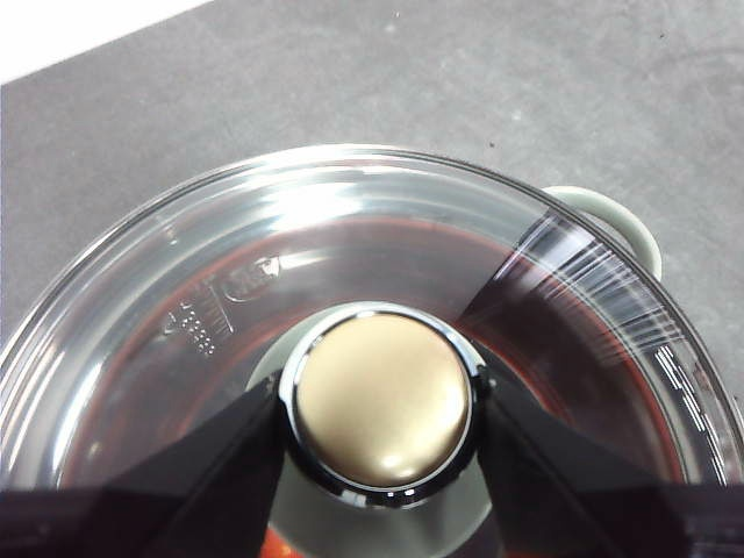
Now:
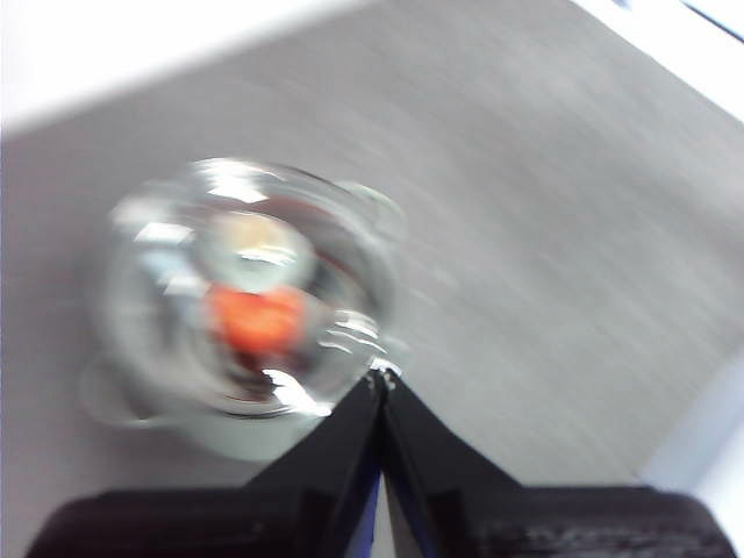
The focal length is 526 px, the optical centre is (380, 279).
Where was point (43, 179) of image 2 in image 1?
out of view
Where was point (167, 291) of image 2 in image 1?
hidden
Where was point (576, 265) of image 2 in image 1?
out of view
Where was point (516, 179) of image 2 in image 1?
out of view
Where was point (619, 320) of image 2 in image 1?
out of view
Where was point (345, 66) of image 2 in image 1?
out of view
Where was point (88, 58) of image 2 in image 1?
out of view
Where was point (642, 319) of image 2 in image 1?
out of view
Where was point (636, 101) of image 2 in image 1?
out of view
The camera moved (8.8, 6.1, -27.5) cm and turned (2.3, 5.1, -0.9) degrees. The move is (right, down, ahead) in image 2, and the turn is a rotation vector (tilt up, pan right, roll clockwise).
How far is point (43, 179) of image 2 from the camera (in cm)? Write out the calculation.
Match in image 1: out of view, so can't triangulate
Depth ≈ 64.1 cm
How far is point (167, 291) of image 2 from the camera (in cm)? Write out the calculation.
Match in image 1: hidden, so can't triangulate
Depth ≈ 44.4 cm
